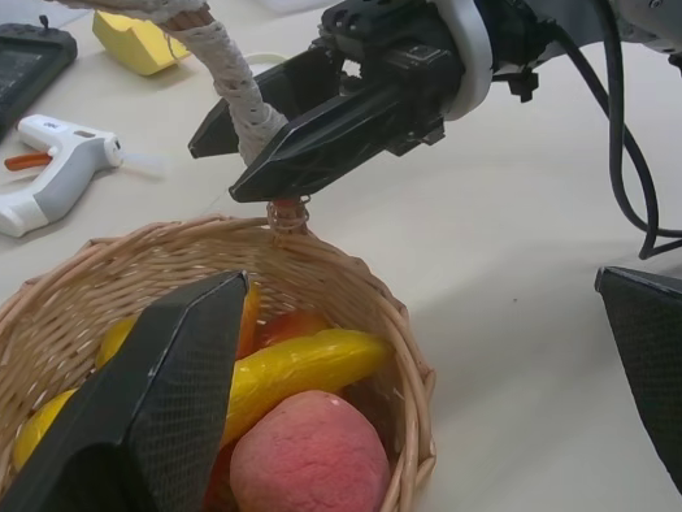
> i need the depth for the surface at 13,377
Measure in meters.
roughly 0.244 m
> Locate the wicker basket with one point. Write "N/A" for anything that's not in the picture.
379,311
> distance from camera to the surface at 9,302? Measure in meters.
roughly 0.229 m
